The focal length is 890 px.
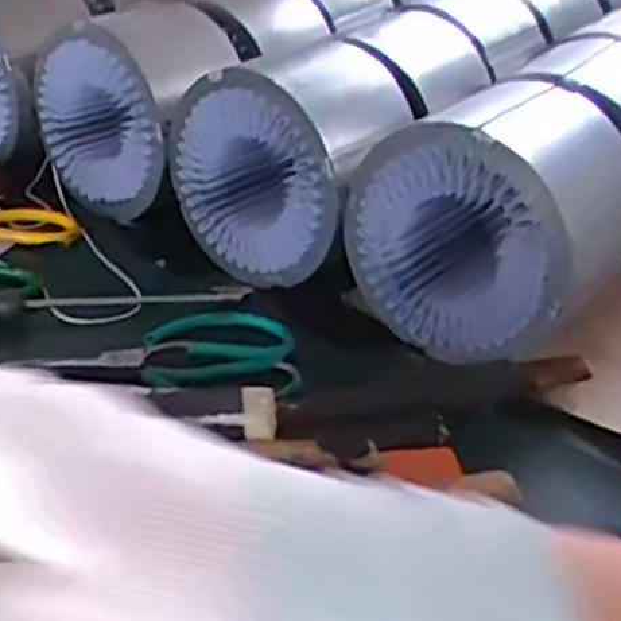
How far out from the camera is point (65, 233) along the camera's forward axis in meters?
0.720

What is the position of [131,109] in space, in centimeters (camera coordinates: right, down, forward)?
(-13.9, -15.5, 69.0)

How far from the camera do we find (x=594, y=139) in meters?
0.595

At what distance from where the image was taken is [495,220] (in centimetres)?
53.8

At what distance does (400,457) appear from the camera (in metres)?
0.464

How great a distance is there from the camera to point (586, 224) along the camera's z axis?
61.1 cm

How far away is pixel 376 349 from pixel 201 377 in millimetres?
136

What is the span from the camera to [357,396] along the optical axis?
1.873ft

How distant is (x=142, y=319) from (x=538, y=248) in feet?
0.902

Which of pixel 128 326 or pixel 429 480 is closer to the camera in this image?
pixel 429 480

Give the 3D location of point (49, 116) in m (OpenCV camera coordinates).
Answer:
(-0.225, -0.167, 0.764)

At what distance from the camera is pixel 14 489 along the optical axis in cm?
15.0

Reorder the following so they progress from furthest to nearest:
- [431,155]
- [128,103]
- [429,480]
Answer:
[128,103] > [431,155] > [429,480]

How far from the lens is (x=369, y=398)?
1.844ft

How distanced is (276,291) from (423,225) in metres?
0.147

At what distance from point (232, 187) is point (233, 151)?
0.030m

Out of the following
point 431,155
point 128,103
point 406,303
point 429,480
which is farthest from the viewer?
point 128,103

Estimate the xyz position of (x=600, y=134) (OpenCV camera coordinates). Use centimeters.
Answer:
(18.4, -11.2, 59.1)

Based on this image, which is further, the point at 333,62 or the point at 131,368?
the point at 333,62

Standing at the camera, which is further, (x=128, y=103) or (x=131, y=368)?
(x=128, y=103)

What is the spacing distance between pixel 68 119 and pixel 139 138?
0.094 metres

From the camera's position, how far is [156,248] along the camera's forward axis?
2.452ft

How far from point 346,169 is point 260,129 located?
6.9cm
